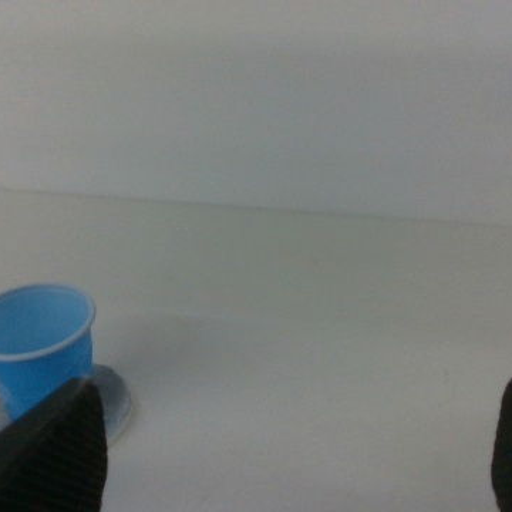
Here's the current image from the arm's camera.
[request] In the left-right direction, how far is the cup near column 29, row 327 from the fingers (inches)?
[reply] left by 5.9 in
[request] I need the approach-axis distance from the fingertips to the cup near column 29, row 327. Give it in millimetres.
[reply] 246 mm
